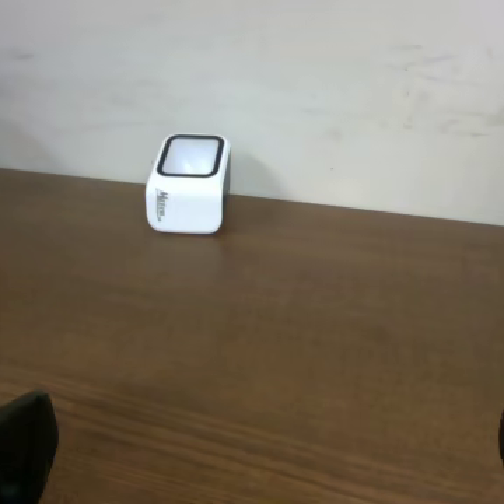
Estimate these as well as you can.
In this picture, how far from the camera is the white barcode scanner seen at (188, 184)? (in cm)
About 52.8 centimetres.
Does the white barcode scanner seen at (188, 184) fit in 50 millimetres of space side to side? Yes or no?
no
